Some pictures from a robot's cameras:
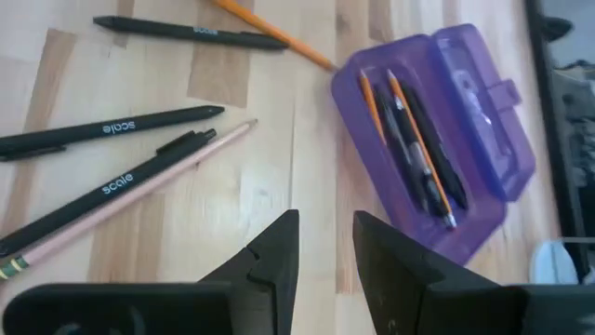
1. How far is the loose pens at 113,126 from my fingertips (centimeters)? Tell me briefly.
Close to 16.0cm.
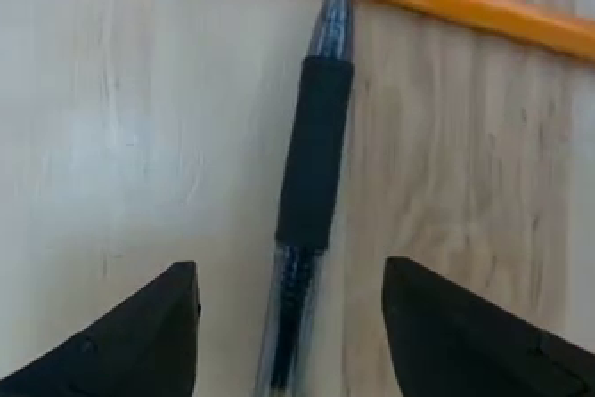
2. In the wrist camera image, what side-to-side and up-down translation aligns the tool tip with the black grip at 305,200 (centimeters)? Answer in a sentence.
Translate 0.3cm to the right and 1.2cm up.
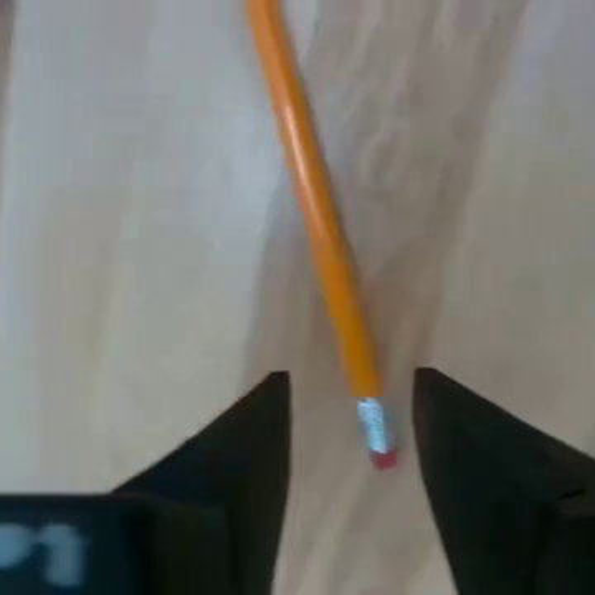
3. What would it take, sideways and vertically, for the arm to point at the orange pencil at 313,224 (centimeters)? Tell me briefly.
Just 0.9cm to the left and 2.8cm up.
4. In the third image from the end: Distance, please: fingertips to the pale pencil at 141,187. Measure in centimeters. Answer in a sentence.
The fingertips are 14.2cm from the pale pencil at 141,187.
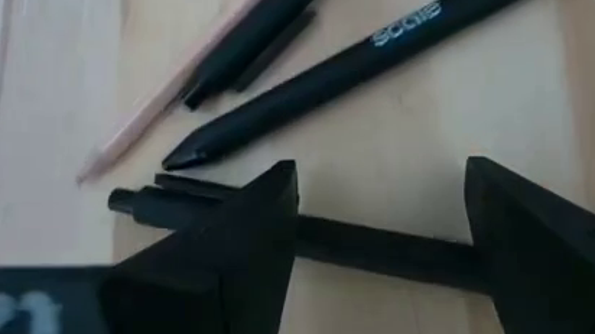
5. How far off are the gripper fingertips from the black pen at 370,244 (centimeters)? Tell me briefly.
Around 1.5cm, I'd say.
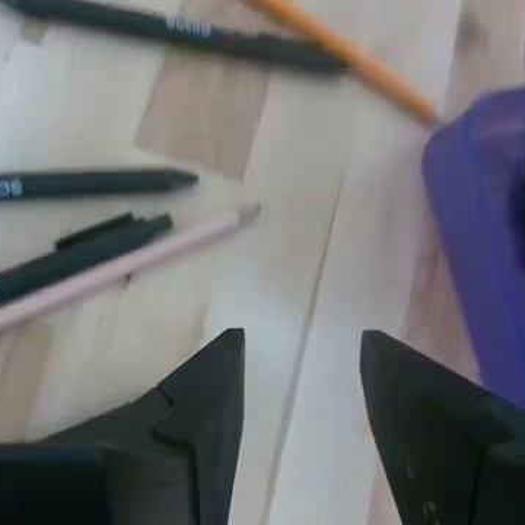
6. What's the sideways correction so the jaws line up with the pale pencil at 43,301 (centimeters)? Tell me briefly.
About 8.7cm to the left.
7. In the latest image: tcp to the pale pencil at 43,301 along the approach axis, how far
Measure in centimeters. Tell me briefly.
5.6cm in the pointing direction.
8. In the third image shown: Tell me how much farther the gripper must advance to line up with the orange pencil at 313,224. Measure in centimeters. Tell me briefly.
The orange pencil at 313,224: 3.8cm.
